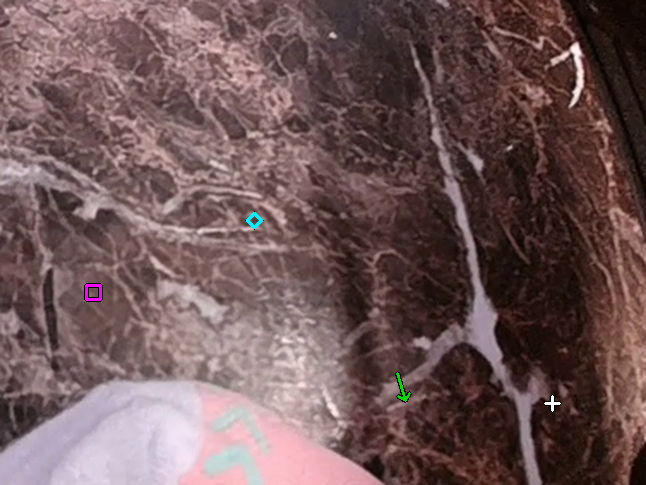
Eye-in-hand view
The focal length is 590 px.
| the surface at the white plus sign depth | 168 mm |
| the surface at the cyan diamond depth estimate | 140 mm |
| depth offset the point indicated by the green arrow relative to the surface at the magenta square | 27 mm |
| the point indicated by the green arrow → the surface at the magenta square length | 79 mm |
